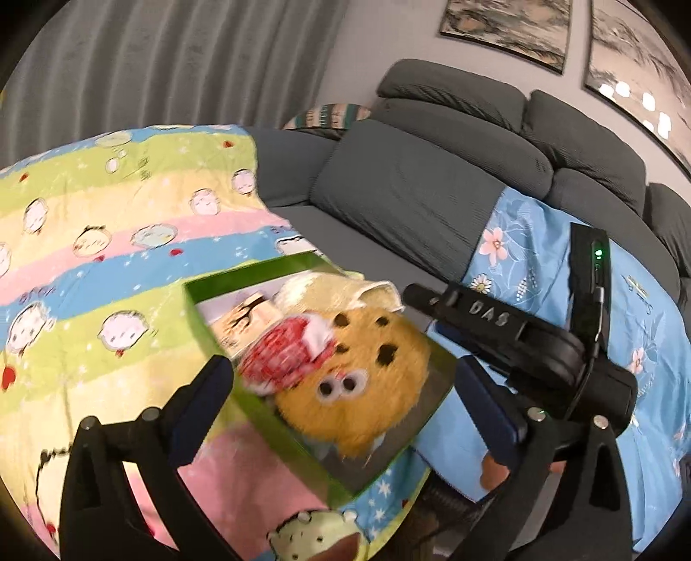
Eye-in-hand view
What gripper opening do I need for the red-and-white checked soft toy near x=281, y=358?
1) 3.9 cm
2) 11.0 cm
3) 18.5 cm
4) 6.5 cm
1
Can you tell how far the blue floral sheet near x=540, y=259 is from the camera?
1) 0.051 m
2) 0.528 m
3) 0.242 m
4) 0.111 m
2
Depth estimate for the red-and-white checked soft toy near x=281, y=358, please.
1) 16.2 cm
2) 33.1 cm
1
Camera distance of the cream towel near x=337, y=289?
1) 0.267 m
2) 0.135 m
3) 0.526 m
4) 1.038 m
1
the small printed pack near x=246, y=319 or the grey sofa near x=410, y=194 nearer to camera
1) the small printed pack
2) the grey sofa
1
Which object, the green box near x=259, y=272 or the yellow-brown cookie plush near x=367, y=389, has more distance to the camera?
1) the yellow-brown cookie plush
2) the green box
2
